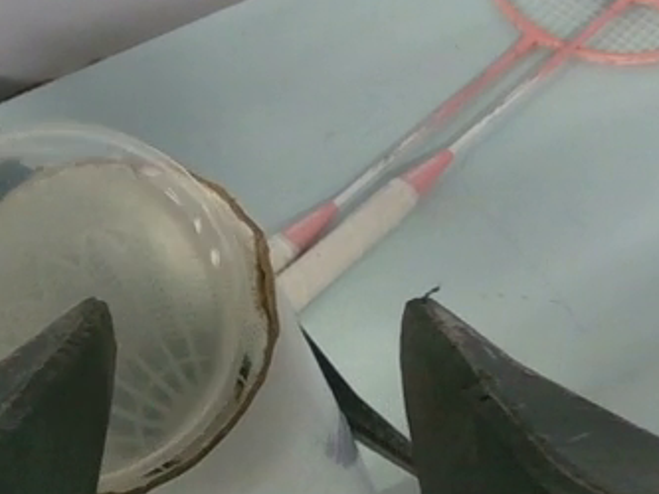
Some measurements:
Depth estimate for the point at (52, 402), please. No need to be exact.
Around 11 centimetres.
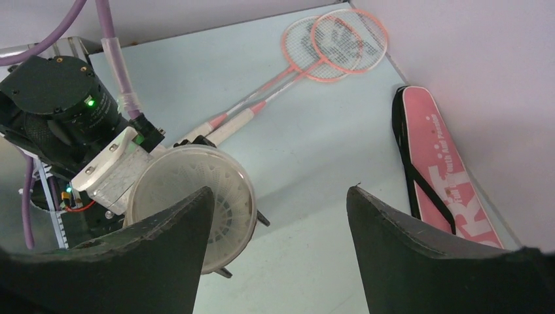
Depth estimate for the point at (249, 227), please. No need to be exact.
Around 15 centimetres.
